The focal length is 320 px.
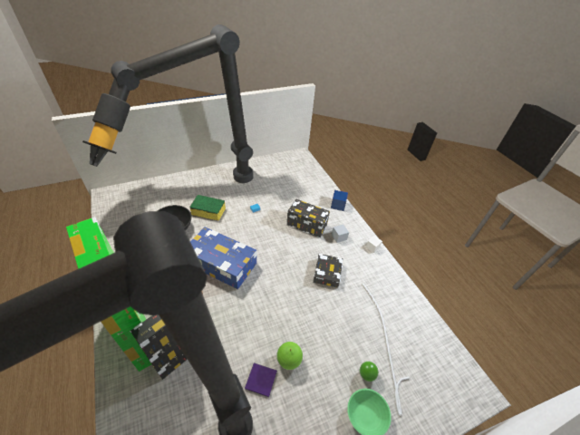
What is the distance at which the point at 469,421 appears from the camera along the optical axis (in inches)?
27.73

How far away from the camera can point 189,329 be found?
28.9cm

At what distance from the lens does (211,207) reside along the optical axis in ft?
3.49

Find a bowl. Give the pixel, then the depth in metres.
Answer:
(369, 412), 0.702 metres

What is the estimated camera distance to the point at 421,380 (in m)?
0.76

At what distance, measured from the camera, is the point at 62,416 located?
1.43 m

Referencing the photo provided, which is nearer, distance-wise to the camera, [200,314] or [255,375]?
[200,314]

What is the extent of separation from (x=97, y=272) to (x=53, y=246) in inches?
90.61

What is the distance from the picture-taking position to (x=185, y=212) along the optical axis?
1.05m

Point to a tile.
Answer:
(261, 380)

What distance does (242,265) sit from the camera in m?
0.88

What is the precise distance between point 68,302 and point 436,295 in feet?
6.85

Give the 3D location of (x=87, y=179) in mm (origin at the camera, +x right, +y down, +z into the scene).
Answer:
(-697, -129, 1115)

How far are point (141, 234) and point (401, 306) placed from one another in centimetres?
81.6

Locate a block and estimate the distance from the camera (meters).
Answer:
(340, 233), 1.017 meters

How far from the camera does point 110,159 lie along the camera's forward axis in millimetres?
1097

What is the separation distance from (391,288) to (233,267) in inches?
17.78

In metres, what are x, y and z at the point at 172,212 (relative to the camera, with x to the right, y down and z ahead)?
(-0.383, -0.016, 1.057)

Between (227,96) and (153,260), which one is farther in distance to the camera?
(227,96)

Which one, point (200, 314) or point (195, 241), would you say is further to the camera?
point (195, 241)
